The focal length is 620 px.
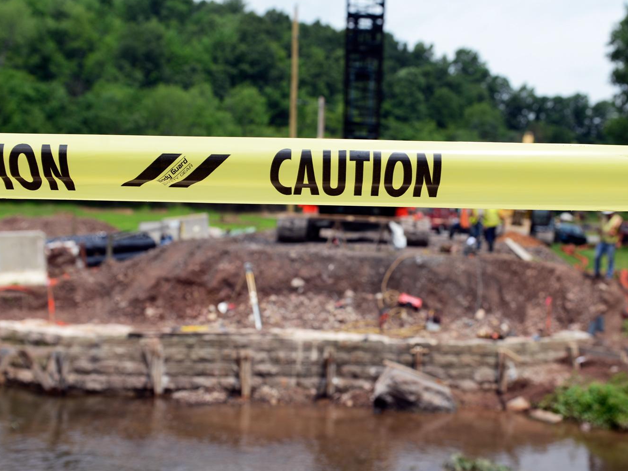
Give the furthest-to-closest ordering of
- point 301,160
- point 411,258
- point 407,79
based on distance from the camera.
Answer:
point 407,79 > point 411,258 > point 301,160

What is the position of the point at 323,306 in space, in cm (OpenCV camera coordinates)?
(26, 189, 1635)

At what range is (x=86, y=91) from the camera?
78.5 meters

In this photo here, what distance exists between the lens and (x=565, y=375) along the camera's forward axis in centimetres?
1392

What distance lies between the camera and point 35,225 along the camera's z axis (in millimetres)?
27859

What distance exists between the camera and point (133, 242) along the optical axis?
22096mm

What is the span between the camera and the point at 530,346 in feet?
46.8

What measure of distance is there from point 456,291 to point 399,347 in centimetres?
310

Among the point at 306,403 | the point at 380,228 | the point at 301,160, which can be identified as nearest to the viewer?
the point at 301,160

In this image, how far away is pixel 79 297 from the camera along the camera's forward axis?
17864mm

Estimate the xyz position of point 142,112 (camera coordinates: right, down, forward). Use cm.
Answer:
(-1686, -1218, 6303)

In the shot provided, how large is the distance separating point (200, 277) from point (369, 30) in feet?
50.2

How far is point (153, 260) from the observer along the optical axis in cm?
1883

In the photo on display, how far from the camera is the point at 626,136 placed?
40.9 meters

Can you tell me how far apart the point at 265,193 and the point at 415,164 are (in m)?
0.83

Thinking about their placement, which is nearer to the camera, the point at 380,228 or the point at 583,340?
the point at 583,340

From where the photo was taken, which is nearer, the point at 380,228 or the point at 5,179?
the point at 5,179

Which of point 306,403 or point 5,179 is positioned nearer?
point 5,179

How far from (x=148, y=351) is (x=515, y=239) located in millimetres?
16596

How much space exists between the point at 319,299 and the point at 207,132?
2020 inches

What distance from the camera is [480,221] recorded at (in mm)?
18701

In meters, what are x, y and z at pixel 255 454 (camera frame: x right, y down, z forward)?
(-1.06, 3.97, 11.22)

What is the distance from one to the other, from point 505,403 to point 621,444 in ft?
8.30
